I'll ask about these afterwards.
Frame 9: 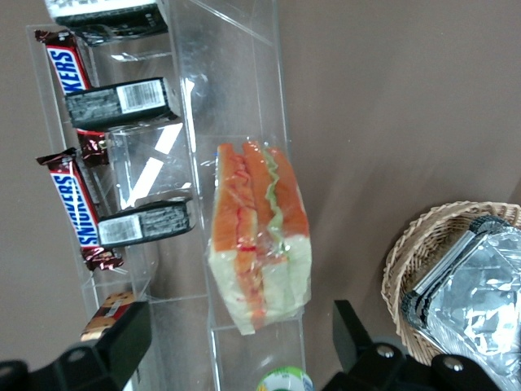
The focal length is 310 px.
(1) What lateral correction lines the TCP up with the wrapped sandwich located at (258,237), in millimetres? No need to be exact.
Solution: 7 millimeters to the right
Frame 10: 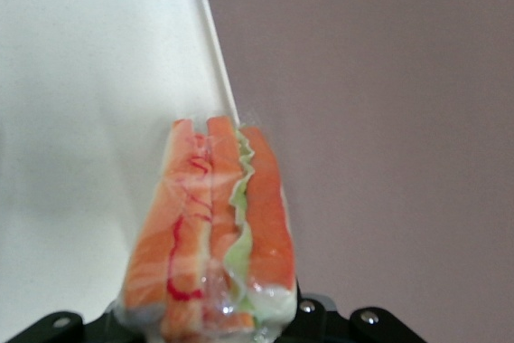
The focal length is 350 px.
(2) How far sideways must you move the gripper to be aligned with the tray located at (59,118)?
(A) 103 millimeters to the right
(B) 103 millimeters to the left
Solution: B
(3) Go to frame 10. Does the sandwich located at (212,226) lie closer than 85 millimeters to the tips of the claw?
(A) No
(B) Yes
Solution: B
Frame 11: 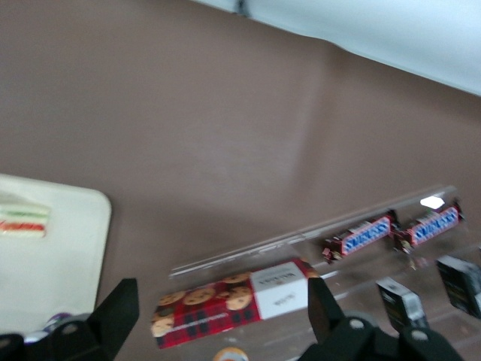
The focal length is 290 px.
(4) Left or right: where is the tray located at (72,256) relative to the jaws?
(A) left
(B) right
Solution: A
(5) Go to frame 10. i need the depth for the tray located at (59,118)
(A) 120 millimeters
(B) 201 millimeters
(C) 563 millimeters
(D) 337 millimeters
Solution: B
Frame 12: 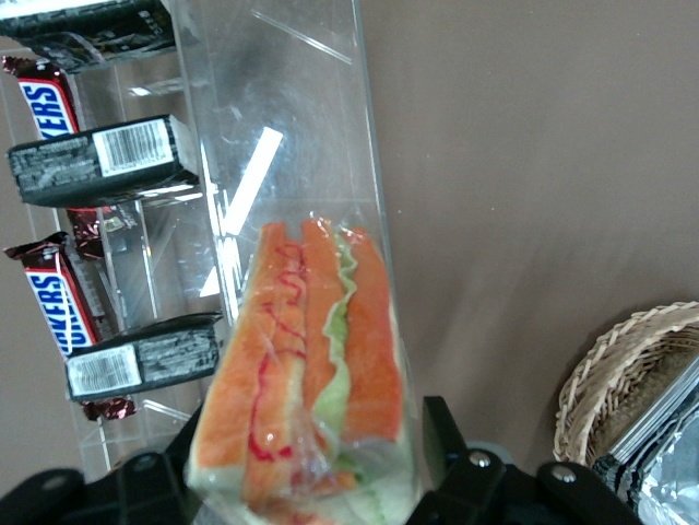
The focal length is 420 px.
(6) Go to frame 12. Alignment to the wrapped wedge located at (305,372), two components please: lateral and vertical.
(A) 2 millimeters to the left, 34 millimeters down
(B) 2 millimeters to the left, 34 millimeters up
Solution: B
